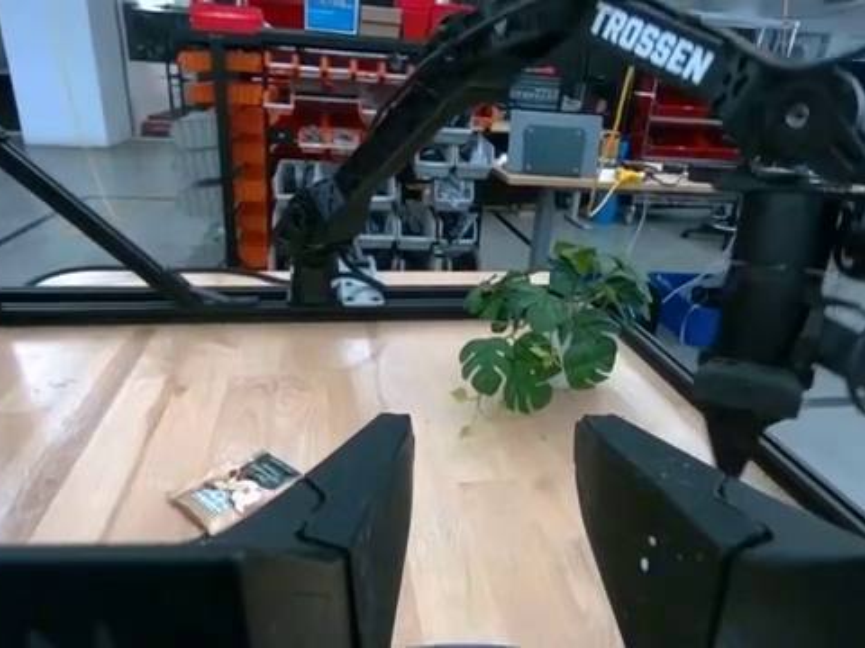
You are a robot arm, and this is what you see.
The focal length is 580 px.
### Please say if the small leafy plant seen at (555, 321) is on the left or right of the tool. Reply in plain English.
With respect to the fingers, the small leafy plant seen at (555, 321) is located on the right.

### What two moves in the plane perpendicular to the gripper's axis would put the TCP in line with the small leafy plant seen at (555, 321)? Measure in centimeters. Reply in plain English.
To line the gripper up with the small leafy plant seen at (555, 321) in its own frame, it should move 9 cm right and 12 cm down.

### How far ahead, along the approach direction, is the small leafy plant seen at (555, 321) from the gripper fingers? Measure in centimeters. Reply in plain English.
The axial distance from the jaws to the small leafy plant seen at (555, 321) is 39 cm.

